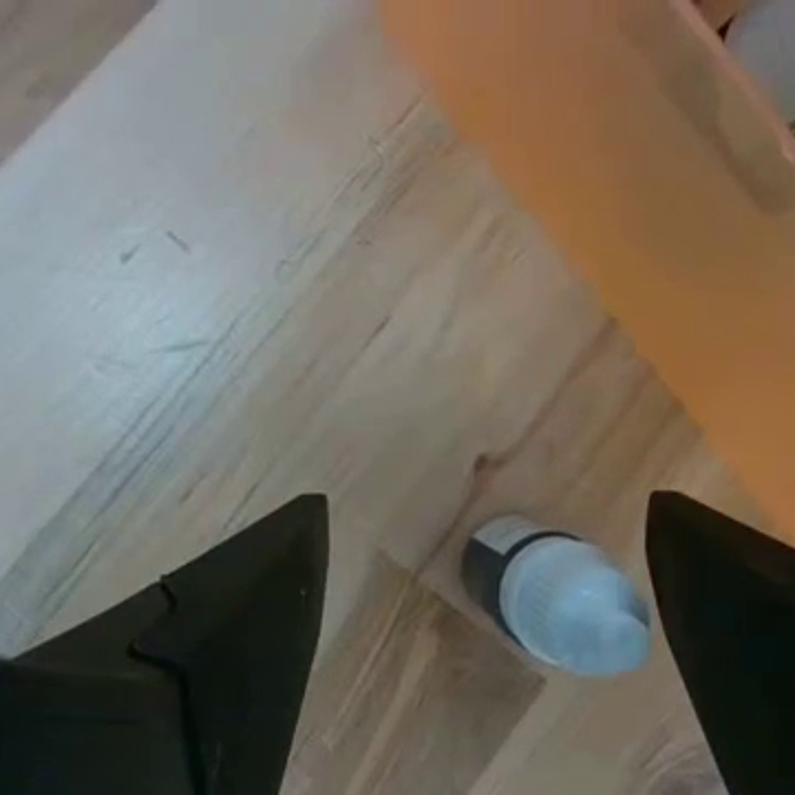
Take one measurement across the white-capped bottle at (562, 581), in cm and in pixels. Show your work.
True size ~ 1.9 cm
Opposite edges: (536, 662), (578, 536)
Size in pixels = sqrt((578 - 536)**2 + (662 - 536)**2) = 133 px
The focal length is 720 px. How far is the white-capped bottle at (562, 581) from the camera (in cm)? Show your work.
Distance = focal length * true size / size in pixels = 720 * 1.9 / 133 = 10.3 cm
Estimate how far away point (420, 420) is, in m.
0.136
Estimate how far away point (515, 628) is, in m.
0.106
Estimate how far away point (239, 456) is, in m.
0.130
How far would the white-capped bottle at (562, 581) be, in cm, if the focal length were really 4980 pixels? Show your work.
Distance = focal length * true size / size in pixels = 4980 * 1.9 / 133 = 71.1 cm
